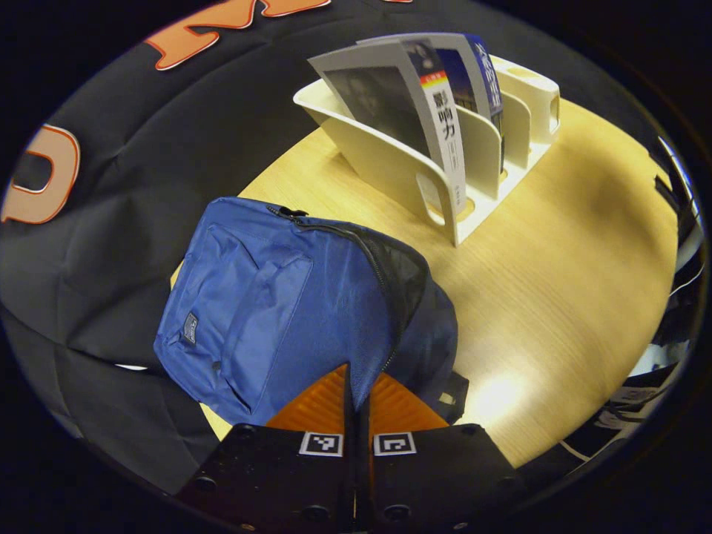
Query: How far into the scene is the blue schoolbag at (275,297), counting from the camera?
Result: ~10.1 inches
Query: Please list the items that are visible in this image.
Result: A blue backpack, a white rack, books, a wooden table, dark fabric with orange letters, and a gripper are visible.
Query: How far into the scene is the white bookshelf rack at (394,167), counting from the camera?
Result: ~8.2 inches
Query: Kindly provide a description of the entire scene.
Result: A blue backpack lies on a light wooden table with a curved edge, directly in front of a gripper with orange fingers and black-and-white square markers. Behind it stands a white desktop rack with upright dividers holding books. Dark fabric bearing large orange letters is visible beyond the table.
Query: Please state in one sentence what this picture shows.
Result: The picture shows a gripper above a wooden table on which a blue backpack and a white rack holding books have been placed.
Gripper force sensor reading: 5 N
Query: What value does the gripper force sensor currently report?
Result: The gripper force sensor reports 5 N.
